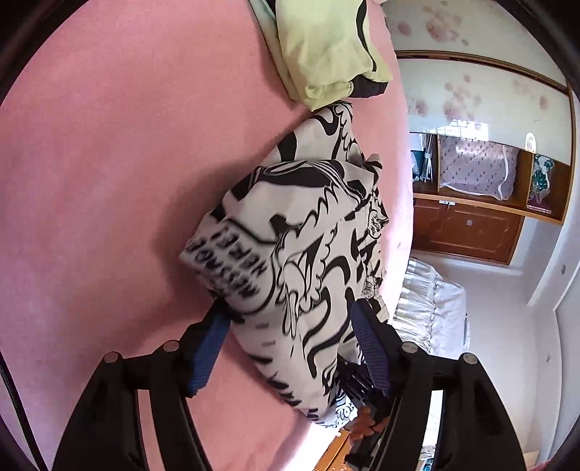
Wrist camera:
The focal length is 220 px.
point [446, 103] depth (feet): 4.2
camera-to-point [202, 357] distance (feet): 0.3
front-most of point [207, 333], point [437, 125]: point [207, 333]
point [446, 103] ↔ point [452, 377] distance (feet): 7.2
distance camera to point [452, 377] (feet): 0.2
